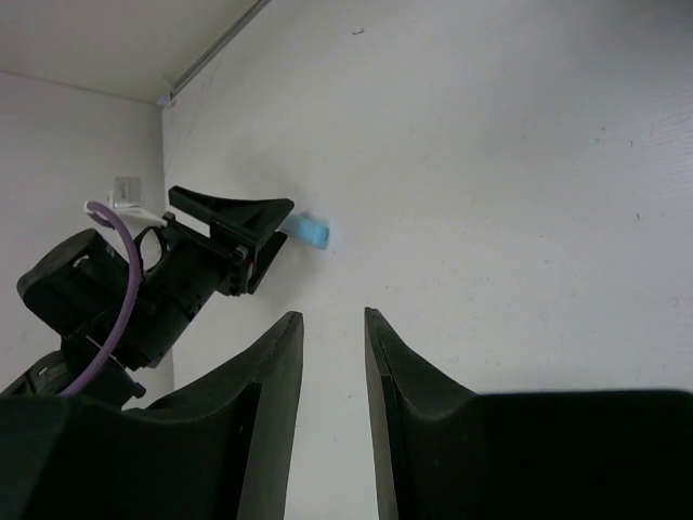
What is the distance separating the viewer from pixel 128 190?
411mm

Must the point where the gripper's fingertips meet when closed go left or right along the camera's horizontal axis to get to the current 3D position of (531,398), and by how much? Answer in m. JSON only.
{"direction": "right", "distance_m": 0.020}

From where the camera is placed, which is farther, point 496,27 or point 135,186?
point 135,186

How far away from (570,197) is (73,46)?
0.733m

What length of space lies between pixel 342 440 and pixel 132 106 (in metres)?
0.753

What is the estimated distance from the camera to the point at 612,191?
0.260 metres

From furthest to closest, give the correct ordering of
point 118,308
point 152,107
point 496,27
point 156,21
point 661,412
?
point 152,107 → point 156,21 → point 118,308 → point 496,27 → point 661,412

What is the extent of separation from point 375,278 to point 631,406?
37.2 centimetres

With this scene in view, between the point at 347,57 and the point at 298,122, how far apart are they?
0.095 meters

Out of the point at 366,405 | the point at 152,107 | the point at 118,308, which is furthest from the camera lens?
the point at 152,107

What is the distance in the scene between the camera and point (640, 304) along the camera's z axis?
250 mm

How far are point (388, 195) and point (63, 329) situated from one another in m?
0.286

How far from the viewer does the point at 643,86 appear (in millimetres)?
248

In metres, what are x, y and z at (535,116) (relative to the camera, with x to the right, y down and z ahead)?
(0.129, -0.102, 0.294)

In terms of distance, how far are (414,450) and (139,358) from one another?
357mm

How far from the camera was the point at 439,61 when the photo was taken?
1.153ft

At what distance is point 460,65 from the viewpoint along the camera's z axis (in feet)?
1.106

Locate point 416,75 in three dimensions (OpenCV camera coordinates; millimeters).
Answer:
(59, -162, 368)

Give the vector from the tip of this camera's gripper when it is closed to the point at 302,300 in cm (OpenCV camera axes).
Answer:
(-4.7, 2.3, 33.6)

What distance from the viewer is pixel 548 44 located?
287 mm

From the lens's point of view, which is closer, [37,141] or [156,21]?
[156,21]

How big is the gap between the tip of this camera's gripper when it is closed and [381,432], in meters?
0.078

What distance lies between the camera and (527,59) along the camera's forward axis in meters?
0.298

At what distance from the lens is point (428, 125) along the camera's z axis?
360 mm

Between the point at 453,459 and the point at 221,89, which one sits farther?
the point at 221,89

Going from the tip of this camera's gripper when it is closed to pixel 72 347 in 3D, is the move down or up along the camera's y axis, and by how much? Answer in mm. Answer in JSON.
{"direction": "down", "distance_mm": 46}

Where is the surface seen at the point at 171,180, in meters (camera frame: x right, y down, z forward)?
(-0.319, -0.149, 0.767)
